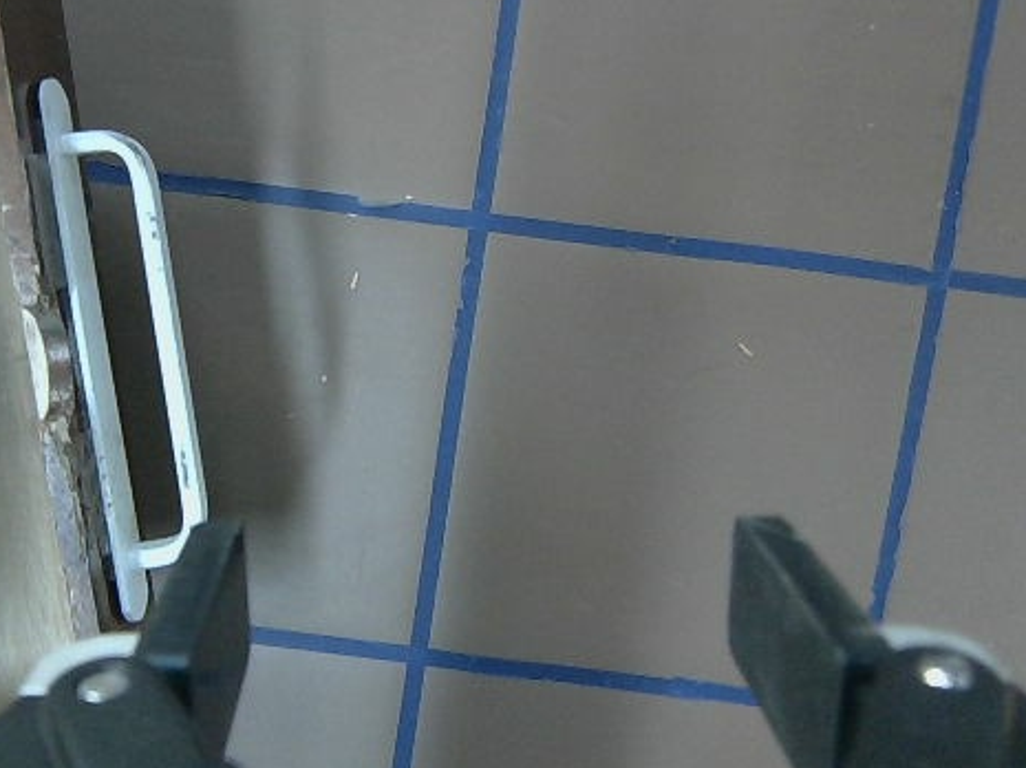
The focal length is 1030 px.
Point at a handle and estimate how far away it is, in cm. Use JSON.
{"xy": [67, 142], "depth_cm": 36.9}
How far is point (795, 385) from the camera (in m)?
0.53
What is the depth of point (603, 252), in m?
0.53
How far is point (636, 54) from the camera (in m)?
0.52
